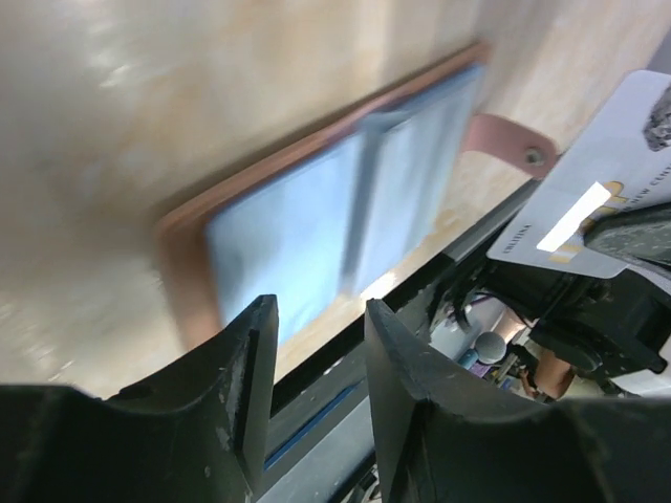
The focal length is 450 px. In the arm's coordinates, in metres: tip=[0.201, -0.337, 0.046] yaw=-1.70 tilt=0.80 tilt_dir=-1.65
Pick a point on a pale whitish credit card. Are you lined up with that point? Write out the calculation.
Pale whitish credit card: pixel (664, 147)
Spot straight below the gripper: (274, 275)
Error right in the picture ≈ 0.091 m
Error up in the picture ≈ 0.045 m
Picture right, in the arm's axes = (cos(yaw), sin(yaw)) = (cos(-1.70), sin(-1.70)) = (-0.129, -0.992)
Picture up, in the arm's axes = (-sin(yaw), cos(yaw)) = (0.992, -0.129)
Move = error right × picture right + error up × picture up = 0.091 × (-0.129, -0.992) + 0.045 × (0.992, -0.129) = (0.033, -0.096) m
New position = tip + move = (0.201, -0.337) + (0.033, -0.096) = (0.234, -0.433) m
Length of the move = √(0.033² + (-0.096)²) = 0.102 m
Lined up (within 0.02 m)? 0.102 ≥ 0.02, so no
